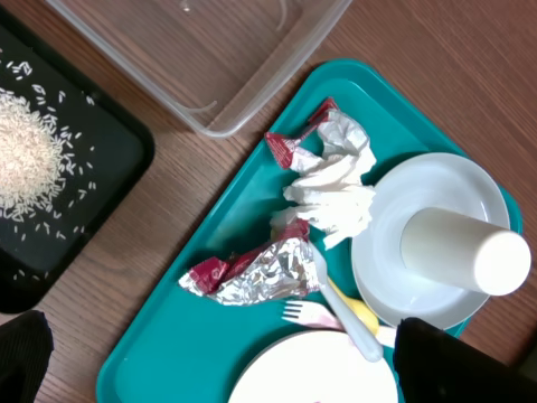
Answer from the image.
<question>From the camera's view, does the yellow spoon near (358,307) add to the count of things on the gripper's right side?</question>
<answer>yes</answer>
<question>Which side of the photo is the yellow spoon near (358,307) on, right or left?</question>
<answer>right</answer>
